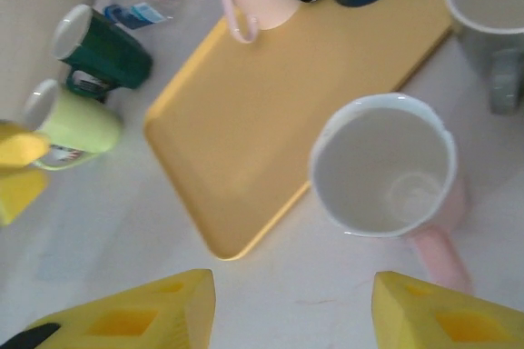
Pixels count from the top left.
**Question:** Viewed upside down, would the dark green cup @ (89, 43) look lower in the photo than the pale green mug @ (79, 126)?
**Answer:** Yes

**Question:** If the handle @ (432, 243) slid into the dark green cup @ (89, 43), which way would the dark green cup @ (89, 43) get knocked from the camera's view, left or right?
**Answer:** Left

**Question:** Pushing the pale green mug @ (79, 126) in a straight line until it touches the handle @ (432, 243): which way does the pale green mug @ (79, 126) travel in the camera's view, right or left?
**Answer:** Right

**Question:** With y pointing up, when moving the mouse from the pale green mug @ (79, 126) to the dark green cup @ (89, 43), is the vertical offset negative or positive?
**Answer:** Positive

